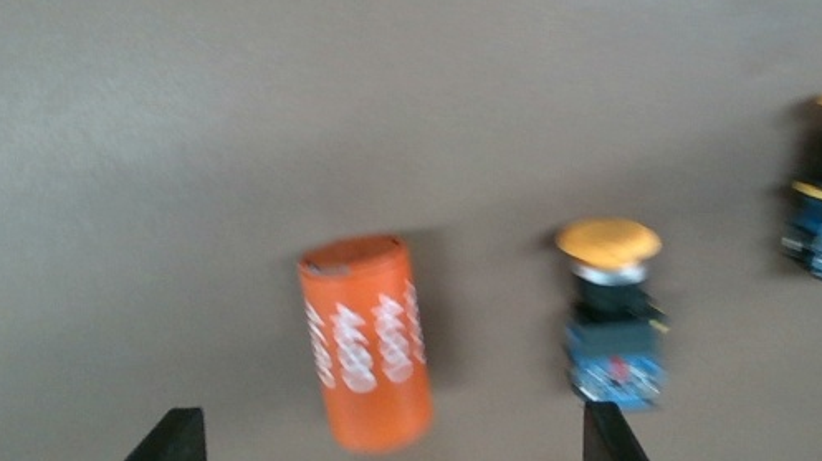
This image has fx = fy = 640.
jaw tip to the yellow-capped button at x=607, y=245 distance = 134 millimetres
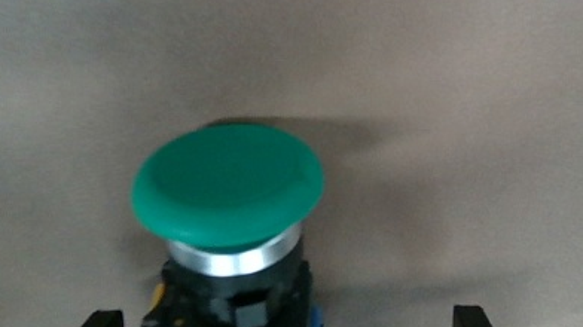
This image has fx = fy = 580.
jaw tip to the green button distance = 68 millimetres
